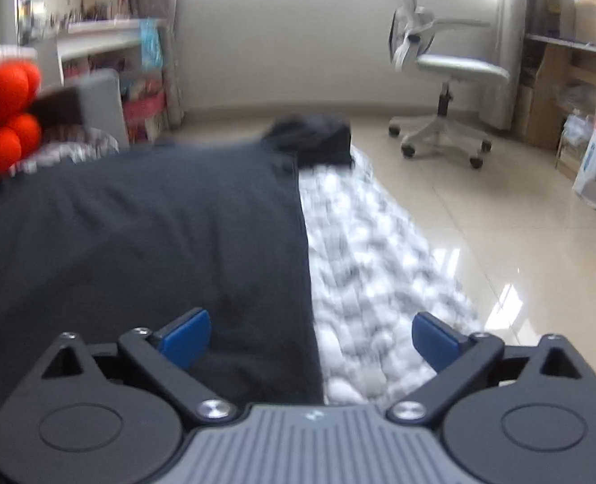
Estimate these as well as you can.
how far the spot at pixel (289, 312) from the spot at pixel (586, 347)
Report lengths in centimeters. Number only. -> 80.3
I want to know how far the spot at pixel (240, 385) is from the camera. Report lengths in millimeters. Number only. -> 145
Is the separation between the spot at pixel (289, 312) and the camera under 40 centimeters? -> yes
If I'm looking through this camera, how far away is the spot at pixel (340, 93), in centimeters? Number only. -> 199.7
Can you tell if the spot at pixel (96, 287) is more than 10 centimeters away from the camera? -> yes
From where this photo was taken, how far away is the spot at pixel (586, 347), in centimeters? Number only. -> 53.9
